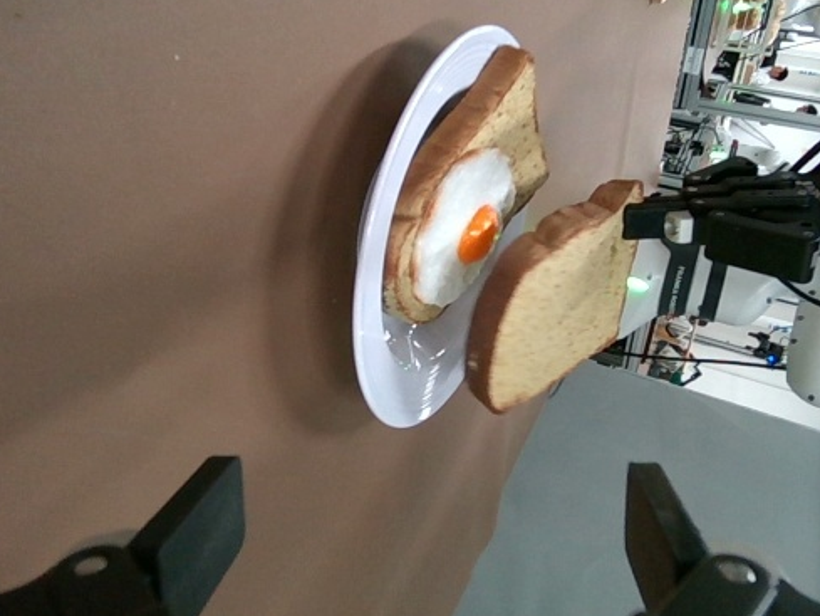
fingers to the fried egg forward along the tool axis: 7 in
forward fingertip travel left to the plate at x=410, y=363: 8 in
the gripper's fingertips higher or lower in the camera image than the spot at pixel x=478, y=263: Lower
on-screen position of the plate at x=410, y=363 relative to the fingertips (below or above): Above
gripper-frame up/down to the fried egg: Up: 3 in
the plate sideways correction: Left: 1 in
